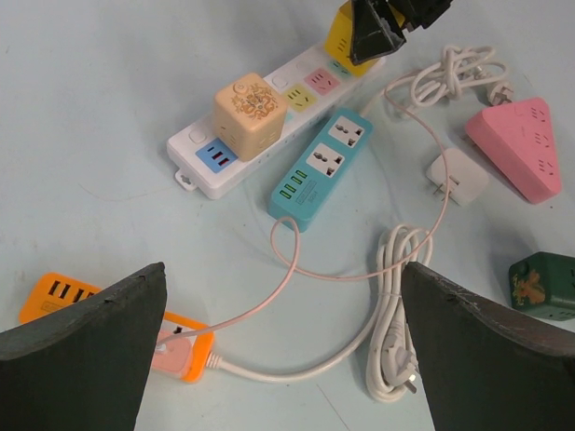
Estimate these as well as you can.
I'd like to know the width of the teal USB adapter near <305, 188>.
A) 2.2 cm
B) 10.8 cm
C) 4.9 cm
C
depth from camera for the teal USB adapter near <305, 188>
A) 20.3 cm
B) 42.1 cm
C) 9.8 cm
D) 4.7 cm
B
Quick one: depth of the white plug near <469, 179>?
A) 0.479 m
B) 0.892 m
A
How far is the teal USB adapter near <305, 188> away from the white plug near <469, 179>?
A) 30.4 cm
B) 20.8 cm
B
